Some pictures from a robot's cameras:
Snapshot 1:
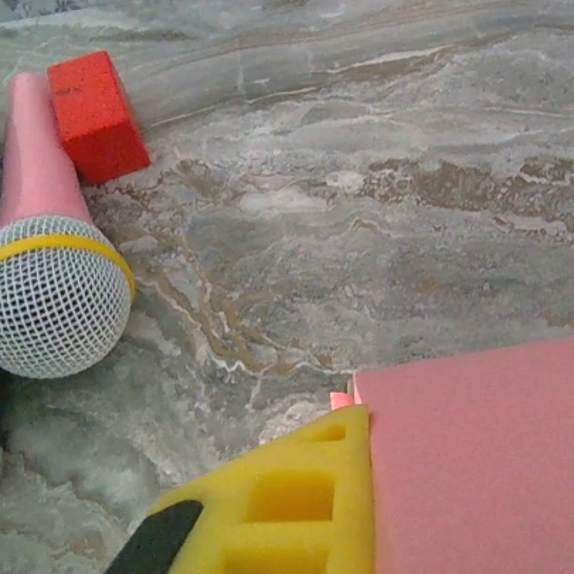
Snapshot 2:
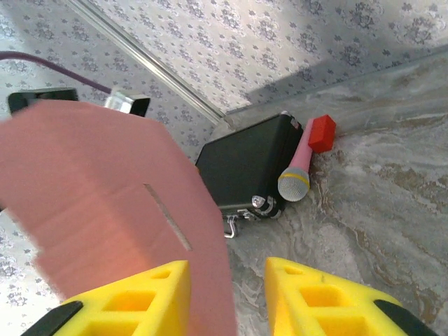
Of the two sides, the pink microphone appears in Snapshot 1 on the left.
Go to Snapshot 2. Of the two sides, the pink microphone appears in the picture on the right.
